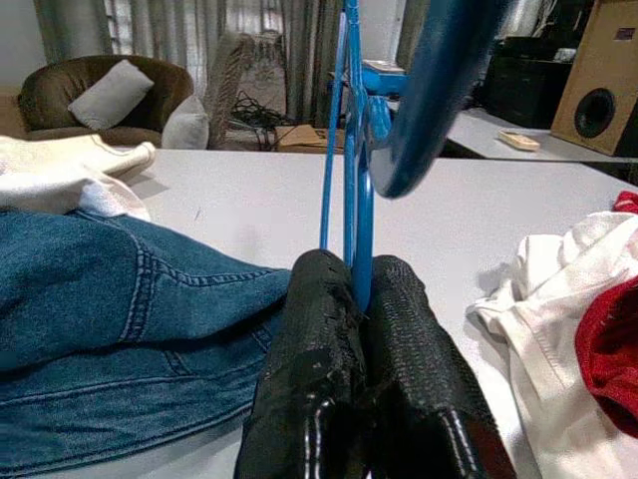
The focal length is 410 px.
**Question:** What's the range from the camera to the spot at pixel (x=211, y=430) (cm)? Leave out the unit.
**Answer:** 21.9

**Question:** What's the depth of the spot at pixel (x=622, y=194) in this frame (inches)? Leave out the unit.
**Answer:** 22.5

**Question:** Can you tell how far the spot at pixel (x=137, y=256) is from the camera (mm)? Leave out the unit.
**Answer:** 211

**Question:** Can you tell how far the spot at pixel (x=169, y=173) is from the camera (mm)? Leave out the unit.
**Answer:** 531

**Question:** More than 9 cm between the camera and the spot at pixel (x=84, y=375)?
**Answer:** Yes.

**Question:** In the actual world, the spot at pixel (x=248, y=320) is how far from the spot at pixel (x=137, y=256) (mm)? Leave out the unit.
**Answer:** 78

